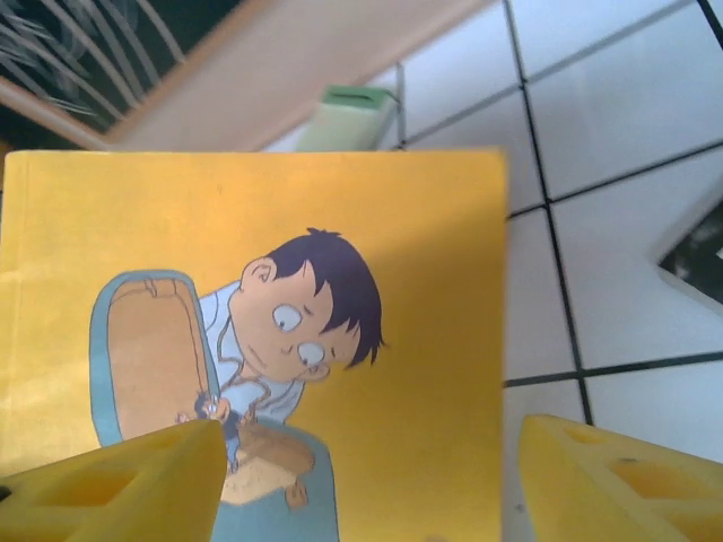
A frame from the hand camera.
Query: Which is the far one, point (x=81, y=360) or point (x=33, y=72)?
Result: Point (x=33, y=72).
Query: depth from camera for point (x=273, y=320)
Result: About 11.9 cm.
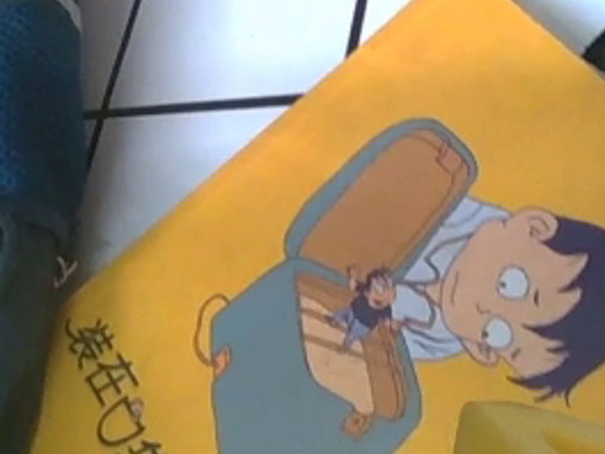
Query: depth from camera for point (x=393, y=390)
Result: About 21.6 cm.
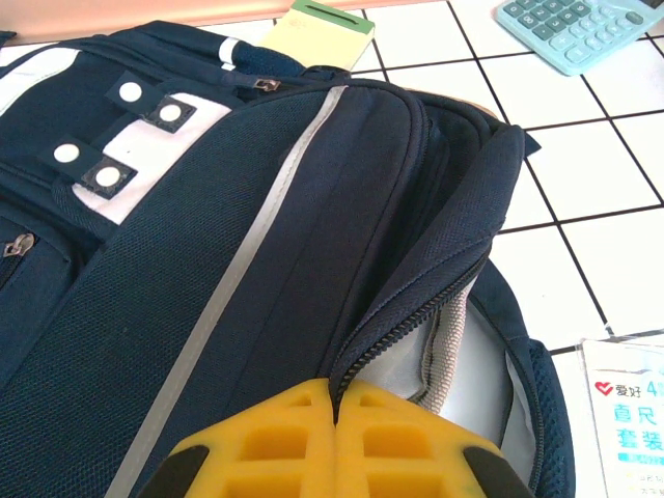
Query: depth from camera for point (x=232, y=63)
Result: About 30.9 cm.
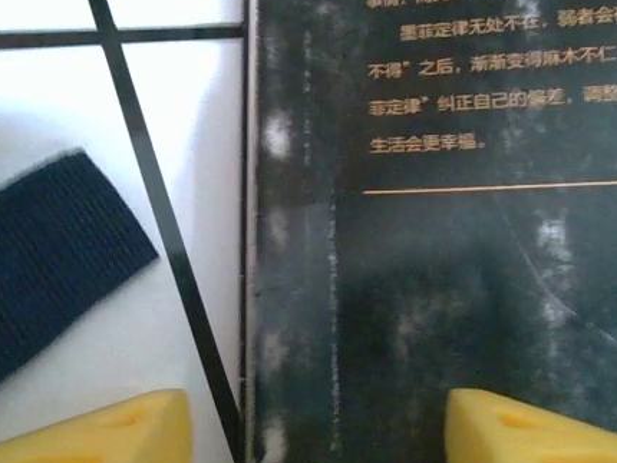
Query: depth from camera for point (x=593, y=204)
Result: About 9.6 cm.
